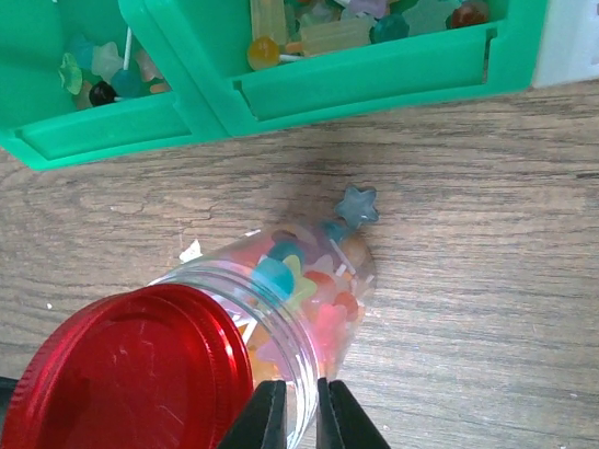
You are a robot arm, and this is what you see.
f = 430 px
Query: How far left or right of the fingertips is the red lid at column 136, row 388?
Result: Left 3.7 cm
